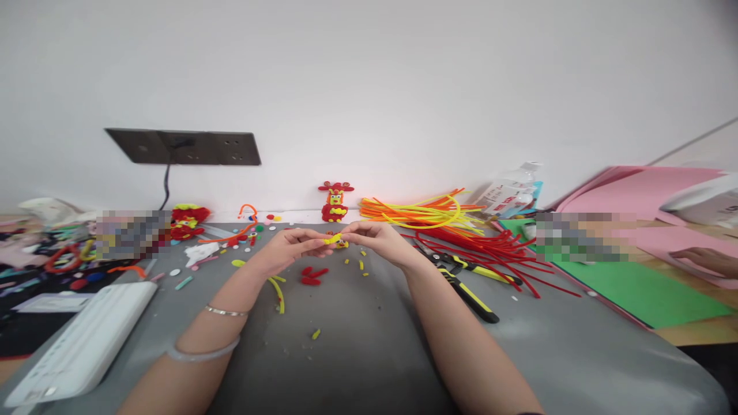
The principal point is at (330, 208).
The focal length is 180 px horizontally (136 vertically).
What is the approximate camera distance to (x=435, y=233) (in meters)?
0.41

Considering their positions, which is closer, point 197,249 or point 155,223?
point 197,249

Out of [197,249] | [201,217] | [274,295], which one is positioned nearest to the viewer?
[274,295]

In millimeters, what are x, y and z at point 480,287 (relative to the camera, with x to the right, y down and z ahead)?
(265, 186, 317)

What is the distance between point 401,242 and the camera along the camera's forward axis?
0.862 ft

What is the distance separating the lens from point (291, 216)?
0.49 metres

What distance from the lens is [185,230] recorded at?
1.291 feet

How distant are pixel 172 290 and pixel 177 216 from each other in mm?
217

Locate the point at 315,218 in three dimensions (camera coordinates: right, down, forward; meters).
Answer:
(-0.040, 0.035, 0.481)

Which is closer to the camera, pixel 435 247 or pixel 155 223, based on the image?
pixel 435 247

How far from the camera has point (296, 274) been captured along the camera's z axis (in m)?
0.33

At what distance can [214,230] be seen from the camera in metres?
0.44

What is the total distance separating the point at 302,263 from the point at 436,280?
223mm

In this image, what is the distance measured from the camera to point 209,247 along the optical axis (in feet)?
1.17

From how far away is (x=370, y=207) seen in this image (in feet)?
1.59

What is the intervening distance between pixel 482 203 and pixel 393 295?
39.9 cm

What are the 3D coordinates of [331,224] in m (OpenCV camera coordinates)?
(0.004, 0.054, 0.454)

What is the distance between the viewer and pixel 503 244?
41.4cm

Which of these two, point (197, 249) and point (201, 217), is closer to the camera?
point (197, 249)

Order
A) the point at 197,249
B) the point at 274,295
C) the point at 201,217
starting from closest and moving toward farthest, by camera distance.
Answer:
the point at 274,295 → the point at 197,249 → the point at 201,217

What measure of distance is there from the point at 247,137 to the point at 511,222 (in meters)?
0.70

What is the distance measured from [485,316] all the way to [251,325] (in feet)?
1.15

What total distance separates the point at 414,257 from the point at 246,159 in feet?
1.28
